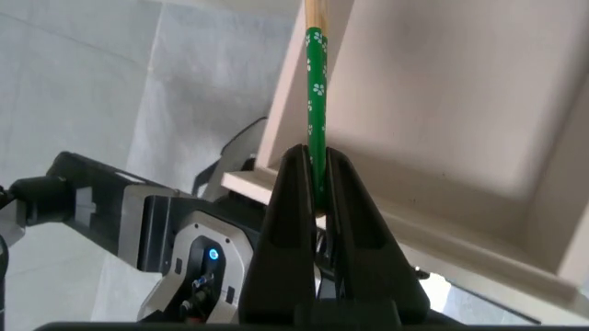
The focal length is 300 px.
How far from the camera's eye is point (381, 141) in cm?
46.3

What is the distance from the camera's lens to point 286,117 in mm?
388

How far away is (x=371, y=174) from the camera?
1.550 feet

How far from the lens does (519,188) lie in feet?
1.29

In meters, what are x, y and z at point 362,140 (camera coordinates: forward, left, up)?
(0.475, -0.109, 0.039)

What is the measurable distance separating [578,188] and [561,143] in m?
0.08

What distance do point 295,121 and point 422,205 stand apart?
0.747 ft

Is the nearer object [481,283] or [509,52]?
[481,283]

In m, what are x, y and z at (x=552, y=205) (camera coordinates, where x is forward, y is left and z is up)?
(0.334, -0.292, -0.046)

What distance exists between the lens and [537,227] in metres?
0.35

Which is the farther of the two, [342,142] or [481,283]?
[342,142]

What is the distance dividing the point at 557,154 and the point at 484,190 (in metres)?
0.09

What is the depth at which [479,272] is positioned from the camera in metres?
0.25

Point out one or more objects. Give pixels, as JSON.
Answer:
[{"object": "chopstick", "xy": [316, 74]}]

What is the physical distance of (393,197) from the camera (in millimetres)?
462

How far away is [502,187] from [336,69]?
0.969ft

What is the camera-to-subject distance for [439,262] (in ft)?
0.84
